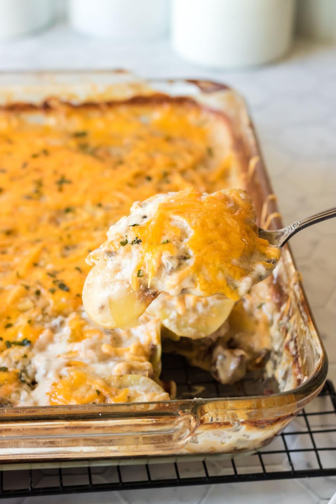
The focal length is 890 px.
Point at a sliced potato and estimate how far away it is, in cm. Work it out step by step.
Pixel: (191, 313)
Edge pixels: (147, 311), (228, 314)
Span in pixels = √((228 - 147)² + (314 - 311)²) = 81 px
Actual span ≈ 4.4 cm
Depth = focal length · actual span / span in pixels = 890 · 4.4 / 81 = 48.3 cm
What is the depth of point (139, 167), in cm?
58.7
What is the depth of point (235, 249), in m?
0.416
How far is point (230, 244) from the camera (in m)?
0.417
